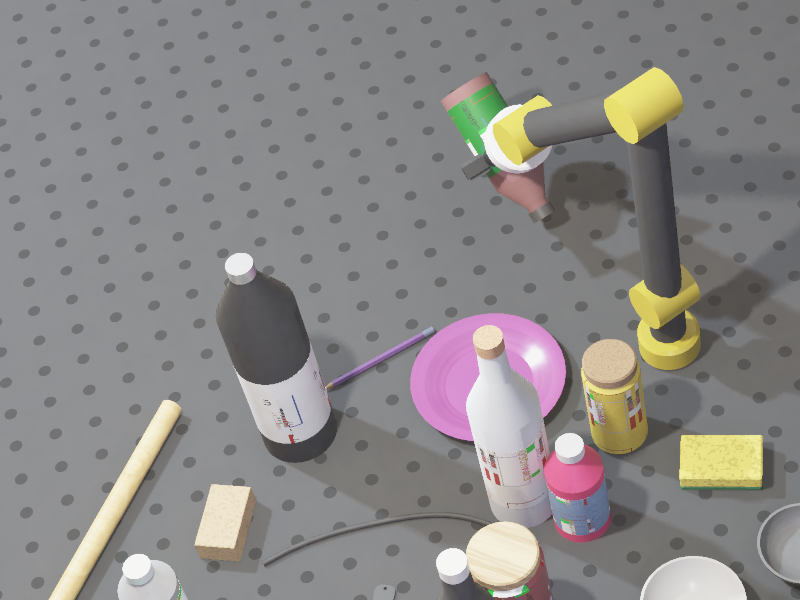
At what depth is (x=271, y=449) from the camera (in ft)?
7.661

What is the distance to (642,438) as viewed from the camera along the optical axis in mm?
2261

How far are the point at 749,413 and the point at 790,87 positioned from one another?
497mm

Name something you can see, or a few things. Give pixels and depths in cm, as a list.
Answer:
- bottle (275, 363): 218.9 cm

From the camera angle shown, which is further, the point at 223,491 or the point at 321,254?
the point at 321,254

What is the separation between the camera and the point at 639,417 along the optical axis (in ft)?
7.311

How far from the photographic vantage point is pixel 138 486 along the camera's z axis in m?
2.342

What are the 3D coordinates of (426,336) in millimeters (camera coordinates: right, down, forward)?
(31, 43, 2411)

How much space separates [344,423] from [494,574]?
38.0cm

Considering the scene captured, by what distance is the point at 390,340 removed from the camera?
242.2cm

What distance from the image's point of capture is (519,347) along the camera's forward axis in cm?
237.5

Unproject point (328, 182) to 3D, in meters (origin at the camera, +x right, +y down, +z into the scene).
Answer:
(-0.091, -0.149, 2.593)

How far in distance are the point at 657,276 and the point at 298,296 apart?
487mm

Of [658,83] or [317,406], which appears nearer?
[658,83]

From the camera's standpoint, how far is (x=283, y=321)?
215.9cm

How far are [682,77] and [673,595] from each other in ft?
2.473

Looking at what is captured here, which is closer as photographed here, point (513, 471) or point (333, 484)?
point (513, 471)

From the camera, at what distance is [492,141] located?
7.469ft
